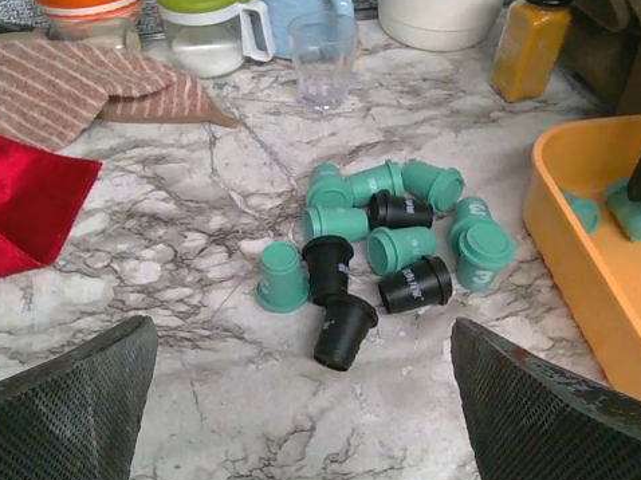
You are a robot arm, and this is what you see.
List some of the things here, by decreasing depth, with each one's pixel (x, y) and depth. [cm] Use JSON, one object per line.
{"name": "clear glass cup", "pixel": [323, 44], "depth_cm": 46.9}
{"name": "green plastic cup", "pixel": [365, 184], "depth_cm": 40.3}
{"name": "green plastic cup", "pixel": [443, 188], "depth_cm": 39.3}
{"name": "green plastic cup", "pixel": [327, 189], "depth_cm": 39.0}
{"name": "black plastic cup", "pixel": [385, 209], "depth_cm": 38.2}
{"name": "green plastic cup", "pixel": [470, 209], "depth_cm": 38.1}
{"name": "green plastic cup", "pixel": [352, 224], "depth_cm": 37.9}
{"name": "green plastic cup", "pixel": [389, 251], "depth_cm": 35.5}
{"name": "black plastic cup", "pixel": [327, 258], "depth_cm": 35.4}
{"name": "green plastic cup", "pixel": [486, 248], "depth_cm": 34.2}
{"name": "black plastic cup", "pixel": [428, 280], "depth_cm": 34.0}
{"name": "green plastic cup", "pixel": [283, 284], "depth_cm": 34.0}
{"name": "black plastic cup", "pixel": [349, 318], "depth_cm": 32.2}

